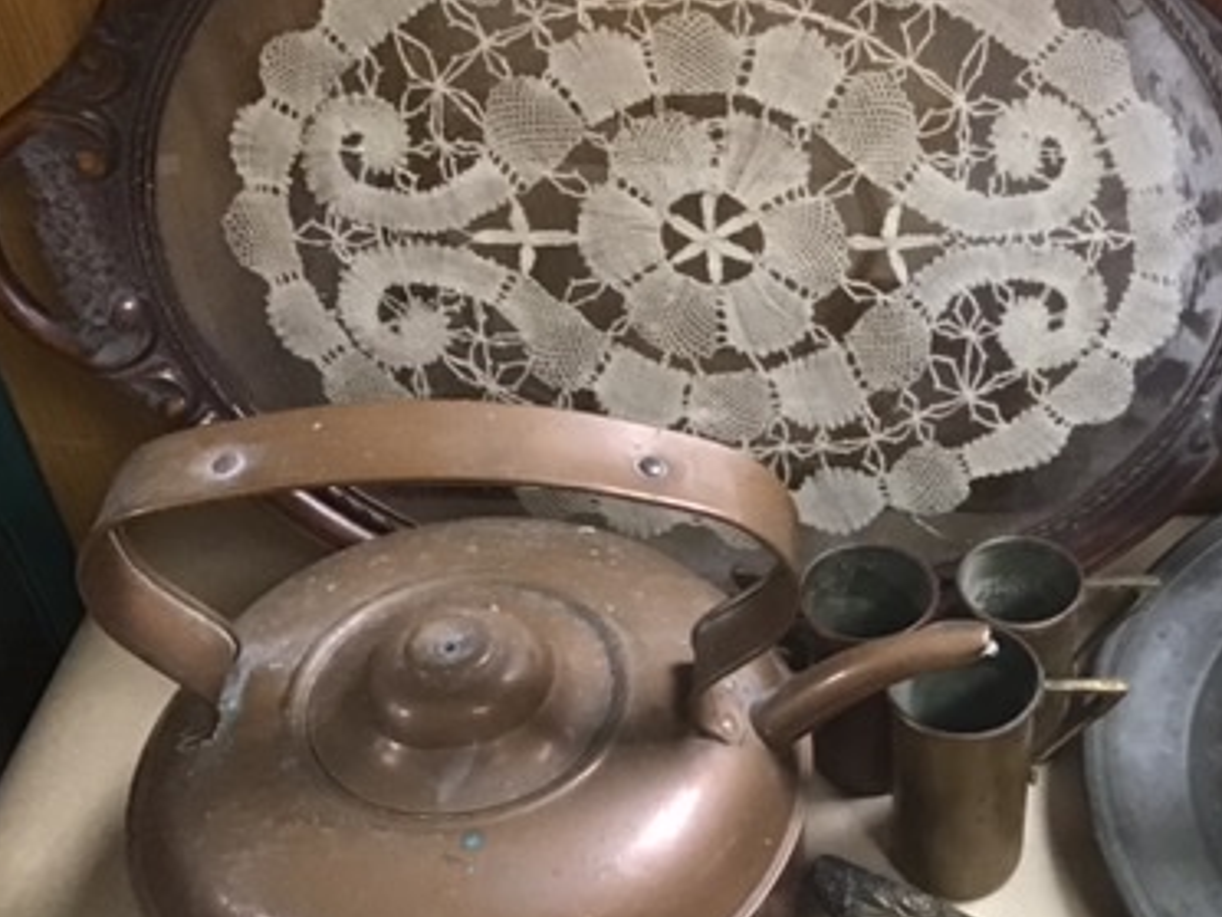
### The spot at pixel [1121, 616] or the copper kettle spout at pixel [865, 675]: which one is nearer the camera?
The copper kettle spout at pixel [865, 675]

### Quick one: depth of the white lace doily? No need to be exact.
Roughly 113 centimetres

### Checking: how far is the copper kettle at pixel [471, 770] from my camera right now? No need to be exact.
Roughly 101 centimetres

